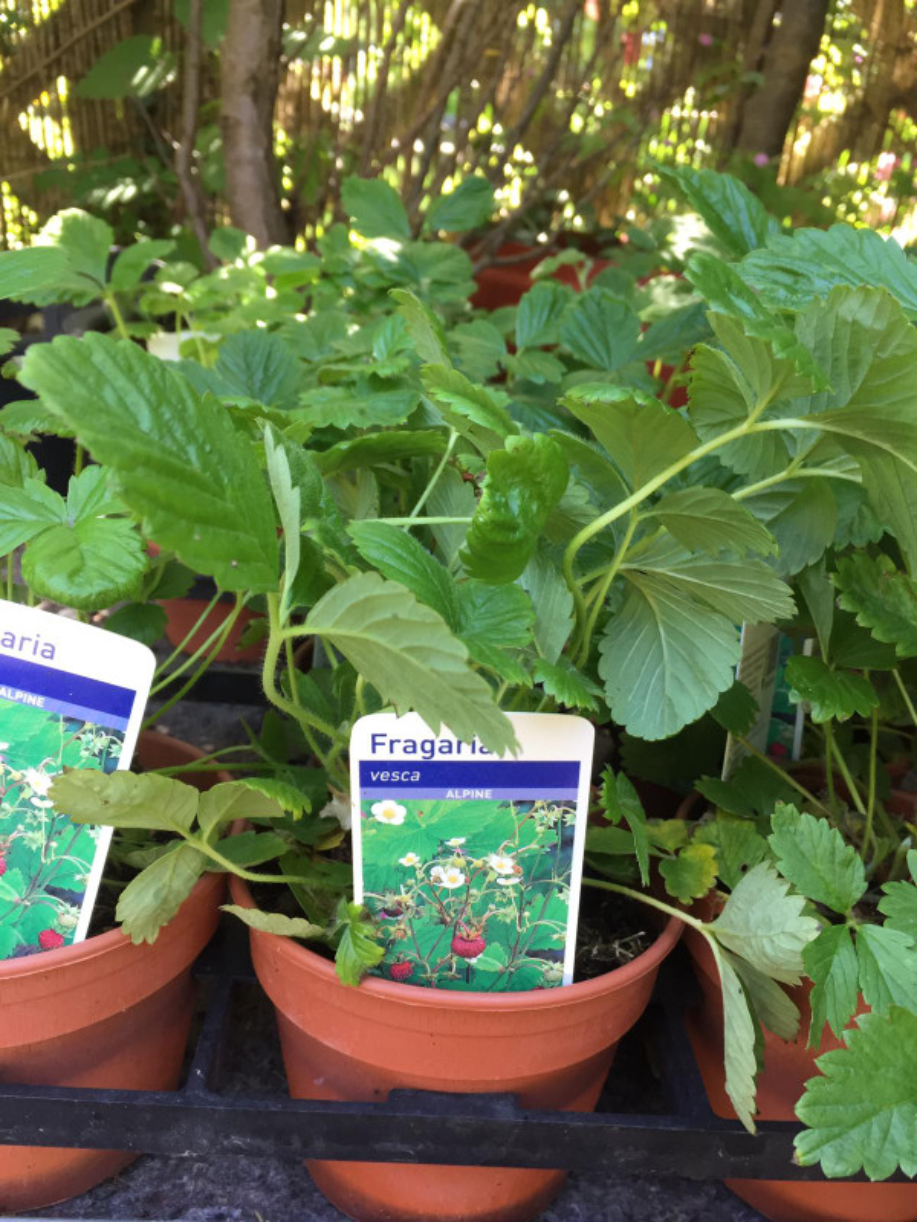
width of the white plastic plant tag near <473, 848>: 5.5 centimetres
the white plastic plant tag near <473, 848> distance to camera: 38.7 centimetres
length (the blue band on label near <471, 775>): 5.1 centimetres
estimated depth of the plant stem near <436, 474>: 39.6 centimetres
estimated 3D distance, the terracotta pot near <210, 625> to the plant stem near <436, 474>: 25.8 centimetres
